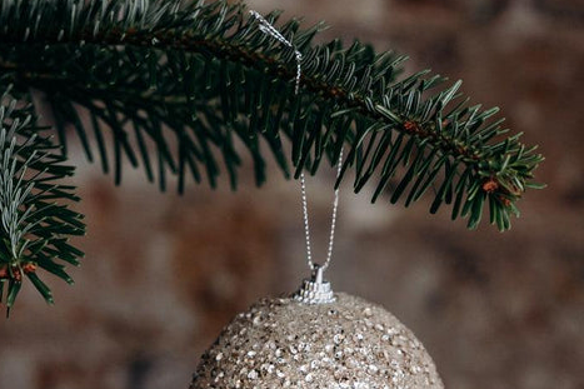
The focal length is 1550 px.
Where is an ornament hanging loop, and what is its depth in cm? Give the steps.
Location: (318, 270)
Edges: (260, 14), (325, 303)
Size in pixels = sqrt((325 - 260)^2 + (303 - 14)^2) = 296 px
Real size ≈ 7.7 cm
Distance from the camera = focal length * real size / size in pixels = 1550 * 7.7 / 296 = 40.3 cm
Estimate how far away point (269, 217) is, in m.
0.826
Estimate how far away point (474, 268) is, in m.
0.804
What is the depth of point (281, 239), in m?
0.826
